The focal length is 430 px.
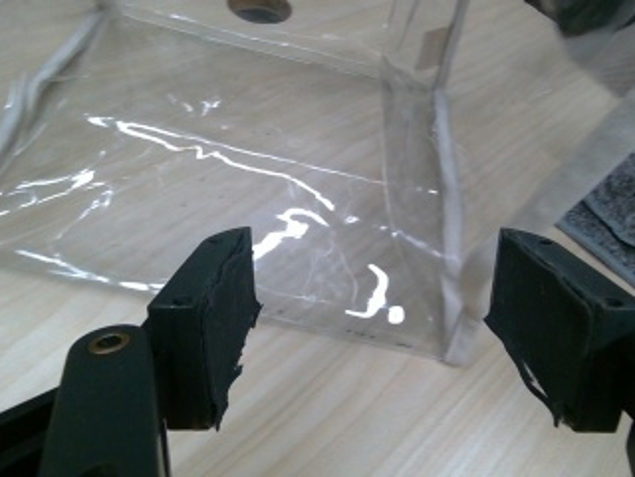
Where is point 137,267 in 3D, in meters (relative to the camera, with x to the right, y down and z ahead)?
(-0.085, 0.014, 0.207)

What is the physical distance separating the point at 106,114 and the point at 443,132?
0.21m

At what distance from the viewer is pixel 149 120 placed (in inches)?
10.13

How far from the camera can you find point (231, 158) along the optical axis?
0.822ft

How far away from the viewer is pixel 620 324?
6.6 cm

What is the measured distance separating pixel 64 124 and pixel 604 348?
0.894 ft

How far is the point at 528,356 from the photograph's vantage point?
8.5 centimetres

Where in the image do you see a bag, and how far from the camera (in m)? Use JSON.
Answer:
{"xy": [217, 189], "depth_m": 0.237}

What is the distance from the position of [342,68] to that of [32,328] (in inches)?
9.67

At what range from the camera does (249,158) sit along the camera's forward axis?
9.94 inches

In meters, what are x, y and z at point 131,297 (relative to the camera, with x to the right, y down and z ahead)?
(-0.084, 0.027, 0.199)

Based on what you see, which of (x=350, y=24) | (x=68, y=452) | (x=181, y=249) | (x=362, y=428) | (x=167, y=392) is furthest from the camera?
(x=350, y=24)

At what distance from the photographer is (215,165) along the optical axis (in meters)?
0.25

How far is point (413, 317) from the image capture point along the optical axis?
8.41 inches

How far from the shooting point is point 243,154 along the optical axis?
25.4 centimetres

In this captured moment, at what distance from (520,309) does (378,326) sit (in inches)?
4.85

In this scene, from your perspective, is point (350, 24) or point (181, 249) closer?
point (181, 249)

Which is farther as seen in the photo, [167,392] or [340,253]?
[340,253]
